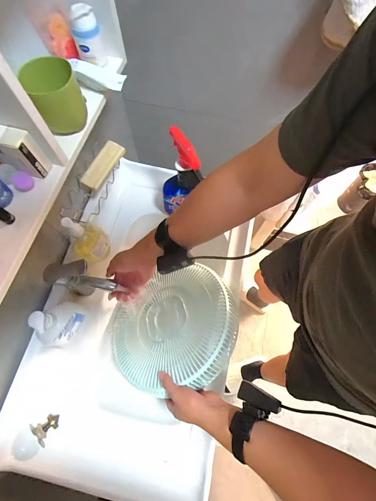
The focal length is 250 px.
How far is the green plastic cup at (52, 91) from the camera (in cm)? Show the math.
Edge pixels: (35, 58), (78, 132)
Actual size ≈ 13.0 cm
Apparent size = √((78 − 35)² + (132 − 58)²) = 86 px
Depth = focal length × actual size ÷ apparent size = 250 × 13.0 ÷ 86 = 37.8 cm
